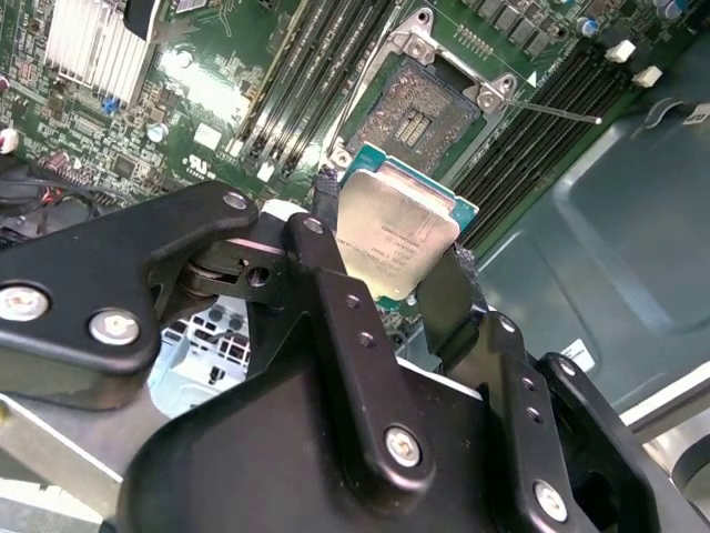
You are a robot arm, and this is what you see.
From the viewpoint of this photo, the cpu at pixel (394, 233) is 146 millimeters away.
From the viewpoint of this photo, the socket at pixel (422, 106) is 236 millimeters away.
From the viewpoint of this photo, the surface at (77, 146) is 257 millimeters away.
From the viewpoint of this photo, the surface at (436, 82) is 229 millimeters away.
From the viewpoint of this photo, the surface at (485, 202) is 268 millimeters away.
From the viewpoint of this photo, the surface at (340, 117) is 241 millimeters away.
